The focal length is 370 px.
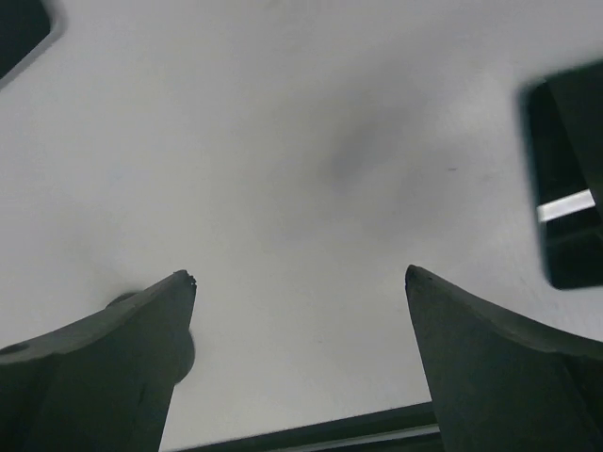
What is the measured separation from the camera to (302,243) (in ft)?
1.02

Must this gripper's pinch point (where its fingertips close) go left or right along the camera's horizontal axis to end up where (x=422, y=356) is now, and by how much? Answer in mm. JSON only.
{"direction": "right", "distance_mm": 44}

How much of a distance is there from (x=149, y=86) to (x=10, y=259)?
0.948 ft

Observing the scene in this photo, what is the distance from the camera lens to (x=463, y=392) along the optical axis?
0.316 ft

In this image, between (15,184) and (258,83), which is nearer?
(258,83)

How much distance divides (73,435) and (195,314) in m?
0.30

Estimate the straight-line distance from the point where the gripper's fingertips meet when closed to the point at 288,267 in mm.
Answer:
172

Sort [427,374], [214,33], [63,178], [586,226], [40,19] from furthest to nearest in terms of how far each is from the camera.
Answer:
1. [63,178]
2. [40,19]
3. [214,33]
4. [586,226]
5. [427,374]

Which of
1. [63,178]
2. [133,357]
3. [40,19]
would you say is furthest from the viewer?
[63,178]

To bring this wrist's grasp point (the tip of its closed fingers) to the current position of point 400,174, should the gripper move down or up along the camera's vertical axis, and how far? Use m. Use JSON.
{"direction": "up", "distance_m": 0.059}

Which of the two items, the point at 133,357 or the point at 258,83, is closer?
the point at 133,357

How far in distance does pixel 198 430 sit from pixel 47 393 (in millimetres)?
412

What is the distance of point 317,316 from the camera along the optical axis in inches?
12.84

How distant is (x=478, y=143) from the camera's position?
25.0 cm

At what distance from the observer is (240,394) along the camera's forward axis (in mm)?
381

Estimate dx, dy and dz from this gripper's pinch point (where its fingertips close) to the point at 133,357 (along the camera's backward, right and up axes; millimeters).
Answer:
(54, -43, -15)

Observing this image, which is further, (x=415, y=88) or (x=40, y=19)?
(x=40, y=19)

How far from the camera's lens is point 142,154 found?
333mm

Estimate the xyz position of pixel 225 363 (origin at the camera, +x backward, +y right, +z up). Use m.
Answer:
(-0.375, -0.079, -0.136)

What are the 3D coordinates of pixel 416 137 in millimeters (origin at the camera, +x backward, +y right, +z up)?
(-260, 81, 67)

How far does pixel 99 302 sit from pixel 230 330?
0.530 feet

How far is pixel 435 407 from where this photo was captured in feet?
0.38

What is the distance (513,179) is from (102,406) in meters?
0.26

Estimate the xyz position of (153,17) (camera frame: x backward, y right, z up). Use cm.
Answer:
(-29.2, -12.0, 17.2)

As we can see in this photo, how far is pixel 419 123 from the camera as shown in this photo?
25.7 cm

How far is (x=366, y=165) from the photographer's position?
27.6 centimetres

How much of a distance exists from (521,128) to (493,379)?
0.701 feet
